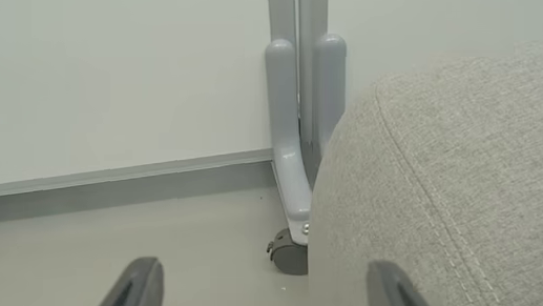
Query: What's the distance to the caster near (290, 258) from the camera position?
Result: 0.639 metres
Query: What depth does the camera see the spot at (492, 197) at?
Result: 0.225 metres
Query: If I'm looking through this camera, how far away is the spot at (224, 62)?
Result: 0.697 metres
Query: What's the camera-distance offset of the spot at (204, 191) beyond the spot at (366, 7)?
Result: 0.122 metres
Query: Tell me how far into the scene the spot at (59, 96) sits, measured from the camera.
Result: 0.683 metres
Query: the depth at the spot at (355, 47)?
Result: 0.711 metres
Query: Give the depth of the spot at (116, 28) relative to the camera.
Result: 0.655 metres
